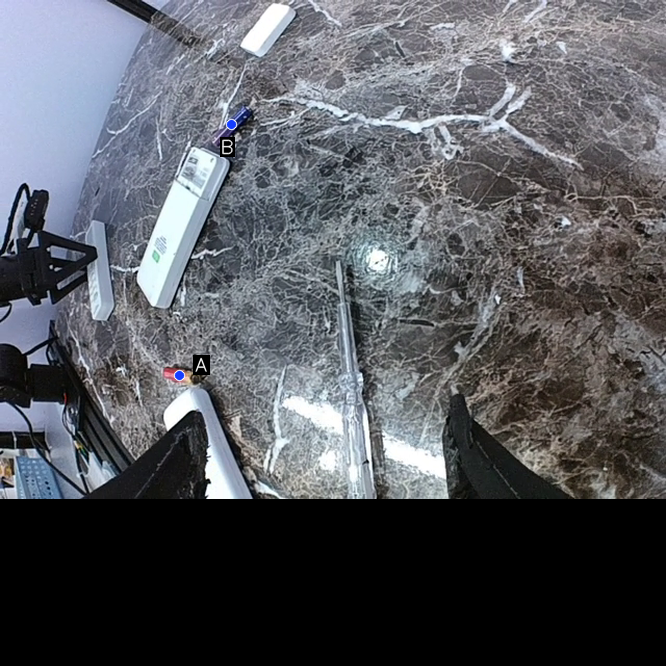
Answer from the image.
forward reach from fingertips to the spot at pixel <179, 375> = 4.7in
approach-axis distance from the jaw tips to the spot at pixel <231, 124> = 8.9in
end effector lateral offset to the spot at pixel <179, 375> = Left: 4.4in
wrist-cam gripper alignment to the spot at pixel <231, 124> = Left: 3.0in, then up: 2.4in
